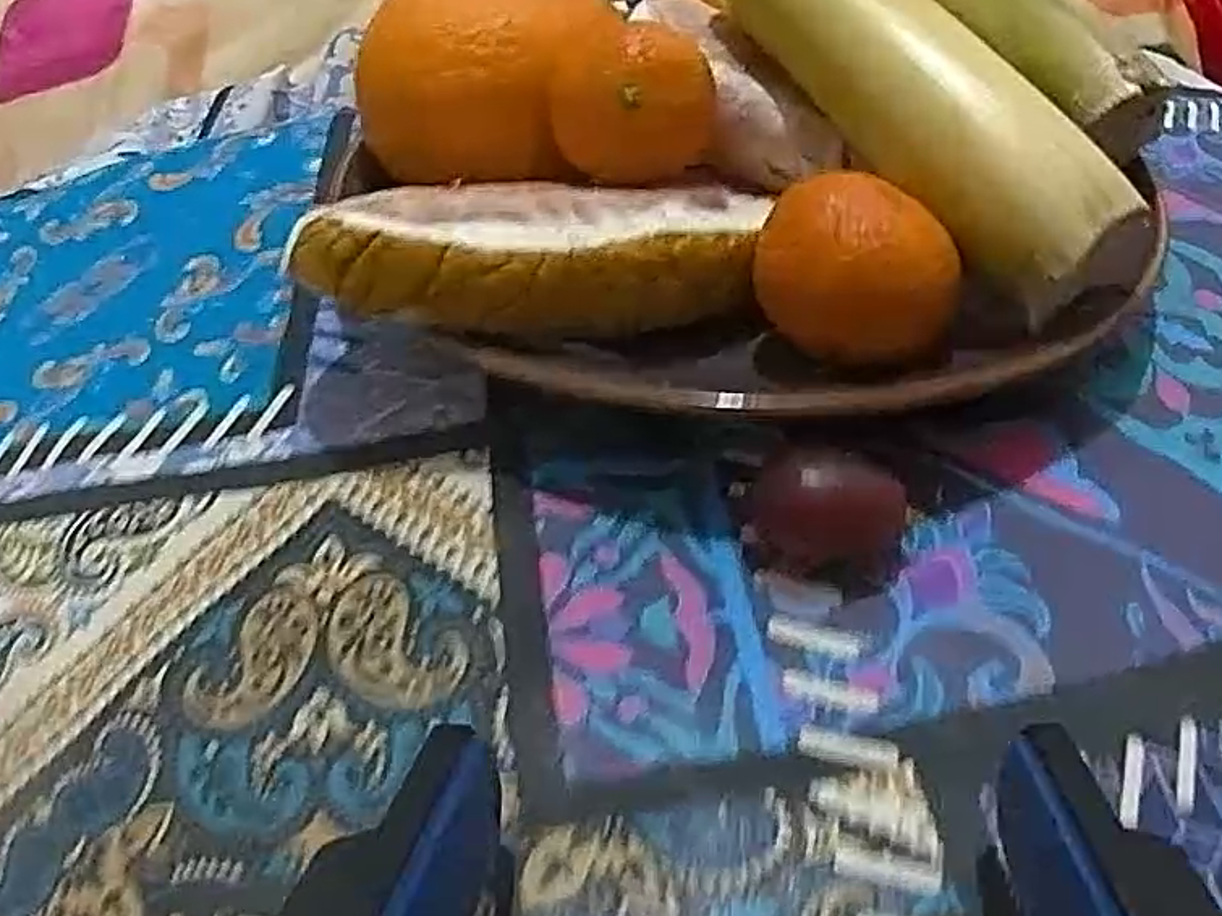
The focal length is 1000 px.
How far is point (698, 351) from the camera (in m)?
0.188
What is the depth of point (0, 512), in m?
0.165
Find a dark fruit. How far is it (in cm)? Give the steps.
Location: (826, 508)
Endpoints: (748, 508), (908, 508)
Size in pixels = 908 - 748 = 160 px
Physical size: about 2.6 cm
Distance = focal length * physical size / size in pixels = 1000 * 2.6 / 160 = 16.2 cm
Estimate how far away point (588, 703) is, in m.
0.147
